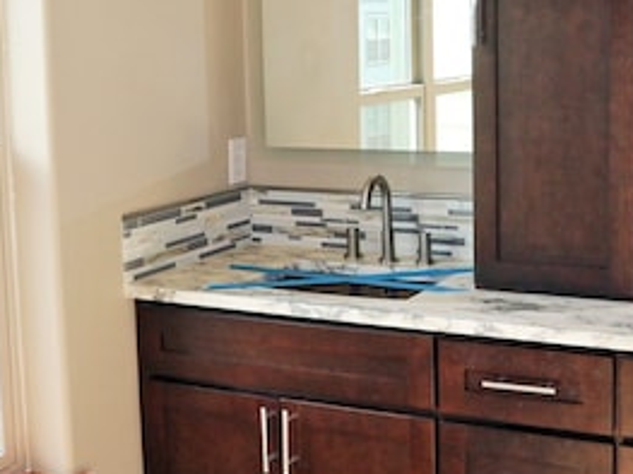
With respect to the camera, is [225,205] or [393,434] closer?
[393,434]

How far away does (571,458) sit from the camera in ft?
8.71

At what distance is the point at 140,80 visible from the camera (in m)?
3.09

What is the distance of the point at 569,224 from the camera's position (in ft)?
9.21

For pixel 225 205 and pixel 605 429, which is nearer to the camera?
pixel 605 429

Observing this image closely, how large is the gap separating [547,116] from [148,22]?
1026 millimetres

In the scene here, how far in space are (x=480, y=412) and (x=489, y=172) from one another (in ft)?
1.81

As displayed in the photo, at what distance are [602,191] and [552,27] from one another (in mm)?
383

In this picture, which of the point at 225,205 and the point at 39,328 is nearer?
the point at 39,328

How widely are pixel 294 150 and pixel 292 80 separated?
197 millimetres

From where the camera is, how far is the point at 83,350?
9.72 ft

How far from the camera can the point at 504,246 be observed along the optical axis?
9.50 feet

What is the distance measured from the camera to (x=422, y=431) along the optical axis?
2.81m

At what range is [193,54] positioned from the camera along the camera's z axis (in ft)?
10.8

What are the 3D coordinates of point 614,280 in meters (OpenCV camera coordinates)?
(0.67, 0.10, 2.78)

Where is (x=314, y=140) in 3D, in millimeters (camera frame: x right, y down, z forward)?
(-6, -267, 3434)

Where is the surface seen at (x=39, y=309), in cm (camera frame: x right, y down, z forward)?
(-63, 16, 289)

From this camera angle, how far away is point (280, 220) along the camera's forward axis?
139 inches

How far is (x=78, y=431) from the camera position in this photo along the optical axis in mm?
2973

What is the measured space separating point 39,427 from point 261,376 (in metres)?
0.52

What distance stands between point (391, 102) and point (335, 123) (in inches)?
7.1
